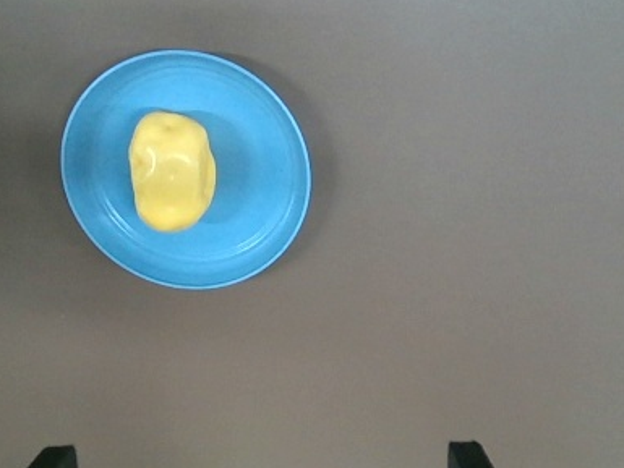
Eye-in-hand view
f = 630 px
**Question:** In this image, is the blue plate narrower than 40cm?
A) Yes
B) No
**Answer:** A)

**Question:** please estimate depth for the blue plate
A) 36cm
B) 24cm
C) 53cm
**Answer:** C)

